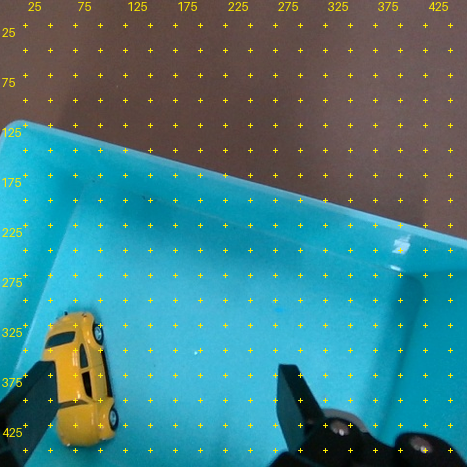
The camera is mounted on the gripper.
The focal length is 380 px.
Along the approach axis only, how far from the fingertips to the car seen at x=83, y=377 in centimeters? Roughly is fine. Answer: Approx. 12 cm.
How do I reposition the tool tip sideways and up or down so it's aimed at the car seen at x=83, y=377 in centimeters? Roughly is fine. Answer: 7 cm to the left and 6 cm down to line up with the car seen at x=83, y=377.
